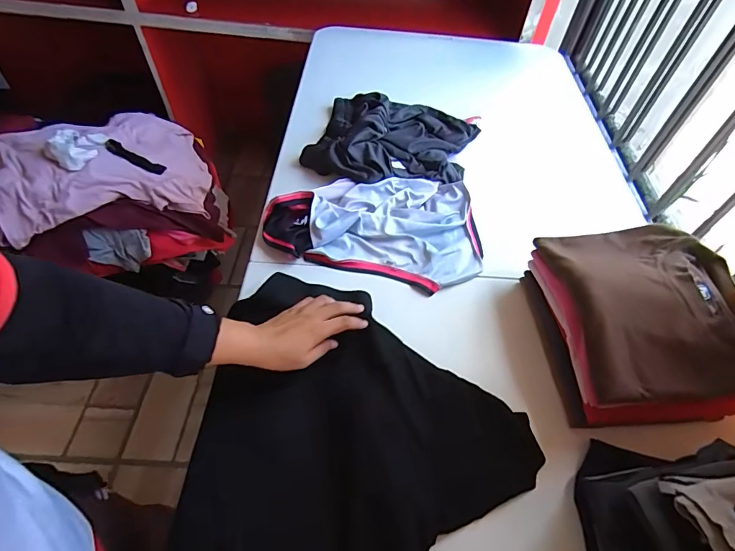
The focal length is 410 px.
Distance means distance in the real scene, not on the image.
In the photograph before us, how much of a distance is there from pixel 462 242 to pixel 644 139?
0.587m

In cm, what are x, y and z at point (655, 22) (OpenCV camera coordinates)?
(64.8, -57.0, 87.2)

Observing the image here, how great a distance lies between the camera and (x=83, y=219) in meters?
0.978

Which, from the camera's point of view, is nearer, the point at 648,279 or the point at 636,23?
the point at 648,279

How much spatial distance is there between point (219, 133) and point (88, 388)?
1.146 metres

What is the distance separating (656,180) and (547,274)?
85.4 cm

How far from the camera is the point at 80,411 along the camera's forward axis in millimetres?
1233

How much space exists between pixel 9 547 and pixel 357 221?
0.577 m

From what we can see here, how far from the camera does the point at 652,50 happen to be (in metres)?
0.902

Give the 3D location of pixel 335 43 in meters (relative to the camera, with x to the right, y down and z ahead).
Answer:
(-0.096, -0.714, 1.231)

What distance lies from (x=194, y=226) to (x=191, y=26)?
671 millimetres

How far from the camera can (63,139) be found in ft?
3.214

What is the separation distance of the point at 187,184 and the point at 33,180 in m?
0.314

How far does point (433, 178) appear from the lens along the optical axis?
804 millimetres

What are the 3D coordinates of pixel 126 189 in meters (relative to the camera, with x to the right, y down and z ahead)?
(-0.583, -0.211, 1.005)

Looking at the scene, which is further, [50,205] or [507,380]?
[50,205]

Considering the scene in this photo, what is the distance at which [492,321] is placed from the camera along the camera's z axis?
0.662m

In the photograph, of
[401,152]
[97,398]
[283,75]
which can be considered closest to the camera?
[401,152]

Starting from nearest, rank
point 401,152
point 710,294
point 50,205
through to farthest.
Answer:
point 710,294, point 401,152, point 50,205

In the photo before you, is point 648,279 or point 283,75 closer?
point 648,279

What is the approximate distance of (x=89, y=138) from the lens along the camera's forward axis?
1.032 metres

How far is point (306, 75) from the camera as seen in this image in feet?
4.239

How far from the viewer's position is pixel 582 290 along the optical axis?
0.530 meters
